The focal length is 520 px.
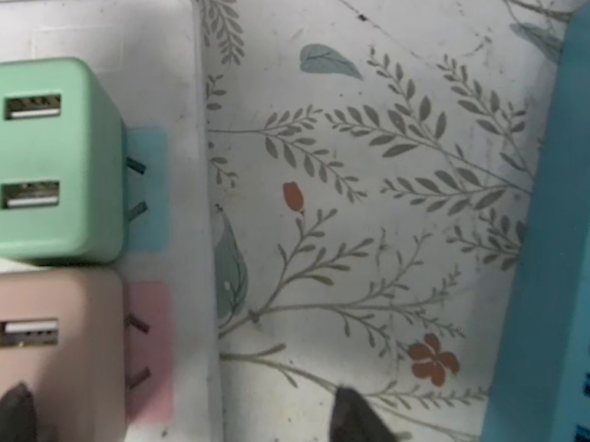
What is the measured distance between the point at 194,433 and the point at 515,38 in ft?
0.55

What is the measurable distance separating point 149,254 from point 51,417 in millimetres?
56

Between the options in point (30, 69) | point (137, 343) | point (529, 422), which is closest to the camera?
point (30, 69)

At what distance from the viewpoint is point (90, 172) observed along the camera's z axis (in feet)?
0.33

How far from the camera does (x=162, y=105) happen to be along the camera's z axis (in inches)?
5.88

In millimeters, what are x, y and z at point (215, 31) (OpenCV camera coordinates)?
(-30, -66, 184)

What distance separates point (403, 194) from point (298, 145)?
0.04 metres

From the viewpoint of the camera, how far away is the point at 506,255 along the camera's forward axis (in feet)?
0.64

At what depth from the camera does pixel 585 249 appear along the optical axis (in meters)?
0.17

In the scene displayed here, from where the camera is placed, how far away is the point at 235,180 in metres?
0.18

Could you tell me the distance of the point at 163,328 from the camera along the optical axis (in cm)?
14.5

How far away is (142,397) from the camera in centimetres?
14.3

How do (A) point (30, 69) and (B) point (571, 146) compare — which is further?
(B) point (571, 146)

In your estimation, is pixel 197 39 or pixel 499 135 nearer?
pixel 197 39

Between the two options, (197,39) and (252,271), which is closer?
(197,39)

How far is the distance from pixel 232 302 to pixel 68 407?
0.08 metres

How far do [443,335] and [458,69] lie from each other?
86 millimetres

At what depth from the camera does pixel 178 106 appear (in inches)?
5.91

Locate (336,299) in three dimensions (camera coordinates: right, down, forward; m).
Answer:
(0.011, 0.023, 0.184)

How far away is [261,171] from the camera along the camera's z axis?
0.600 feet

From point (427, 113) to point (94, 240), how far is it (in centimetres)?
13.2

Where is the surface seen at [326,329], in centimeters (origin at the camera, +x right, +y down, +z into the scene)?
(0.8, 3.2, 18.3)

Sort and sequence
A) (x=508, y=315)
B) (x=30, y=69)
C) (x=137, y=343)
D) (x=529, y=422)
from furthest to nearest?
(x=508, y=315), (x=529, y=422), (x=137, y=343), (x=30, y=69)
